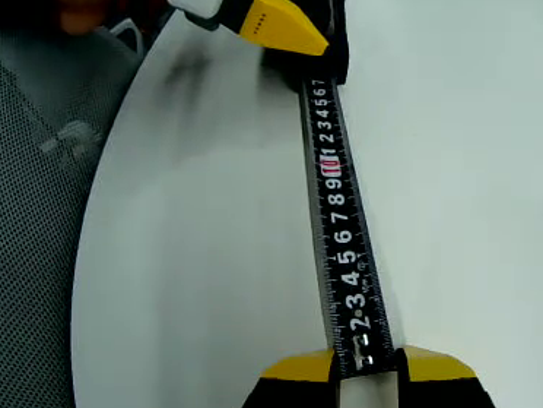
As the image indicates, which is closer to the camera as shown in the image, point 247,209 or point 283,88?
point 247,209

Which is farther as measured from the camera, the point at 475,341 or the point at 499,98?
the point at 499,98

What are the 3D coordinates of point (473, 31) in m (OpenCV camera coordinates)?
(0.162, -0.153, 0.195)

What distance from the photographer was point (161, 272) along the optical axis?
0.554 feet

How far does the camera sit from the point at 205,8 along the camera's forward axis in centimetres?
15.2

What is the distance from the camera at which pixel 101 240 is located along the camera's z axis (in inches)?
7.73

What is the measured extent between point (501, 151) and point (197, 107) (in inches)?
8.34

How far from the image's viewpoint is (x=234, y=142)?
197mm

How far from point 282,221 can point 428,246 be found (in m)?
0.07

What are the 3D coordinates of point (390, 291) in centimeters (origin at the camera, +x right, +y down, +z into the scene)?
(5.2, 4.0, 12.8)

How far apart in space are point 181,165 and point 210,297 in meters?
0.09

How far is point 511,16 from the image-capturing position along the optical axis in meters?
0.20

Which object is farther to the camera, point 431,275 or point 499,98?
point 499,98

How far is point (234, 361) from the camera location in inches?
5.29

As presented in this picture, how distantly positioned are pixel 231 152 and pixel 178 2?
0.10 meters

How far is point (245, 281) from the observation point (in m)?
0.15

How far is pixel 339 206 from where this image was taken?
142 mm

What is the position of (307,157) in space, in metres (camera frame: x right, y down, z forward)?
(0.019, -0.026, 0.170)

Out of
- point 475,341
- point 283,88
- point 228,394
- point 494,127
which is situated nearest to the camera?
point 475,341

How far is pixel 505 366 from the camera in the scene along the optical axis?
0.09 m

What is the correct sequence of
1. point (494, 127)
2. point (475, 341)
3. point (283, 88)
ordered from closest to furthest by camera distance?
point (475, 341) < point (494, 127) < point (283, 88)

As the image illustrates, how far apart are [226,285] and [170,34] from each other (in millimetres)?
312

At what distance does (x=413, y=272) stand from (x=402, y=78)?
0.13 metres
